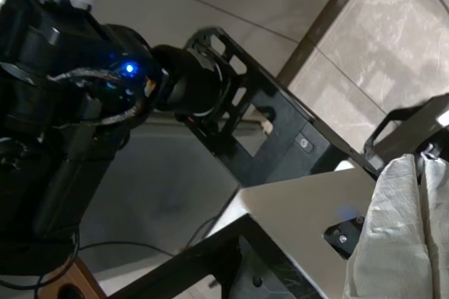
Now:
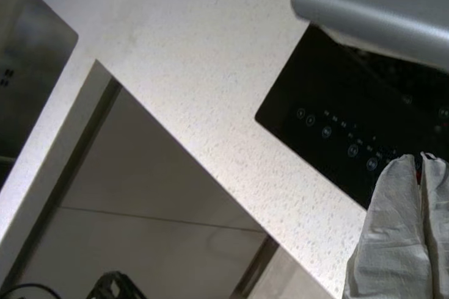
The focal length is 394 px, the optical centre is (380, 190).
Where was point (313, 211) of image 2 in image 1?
out of view
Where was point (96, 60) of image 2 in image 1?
out of view
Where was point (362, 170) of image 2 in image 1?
out of view
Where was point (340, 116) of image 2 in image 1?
out of view
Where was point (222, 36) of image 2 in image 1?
out of view
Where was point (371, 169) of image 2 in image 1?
out of view
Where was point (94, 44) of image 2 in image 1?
out of view
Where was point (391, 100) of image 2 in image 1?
out of view
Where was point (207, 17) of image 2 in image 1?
out of view
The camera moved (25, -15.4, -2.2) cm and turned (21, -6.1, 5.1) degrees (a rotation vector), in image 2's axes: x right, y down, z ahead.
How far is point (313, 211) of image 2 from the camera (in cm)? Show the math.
Same point in image 1: out of view, so can't triangulate
Depth by eye ≈ 43.4 cm
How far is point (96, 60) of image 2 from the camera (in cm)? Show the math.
Same point in image 1: out of view, so can't triangulate
Depth by eye ≈ 76.5 cm
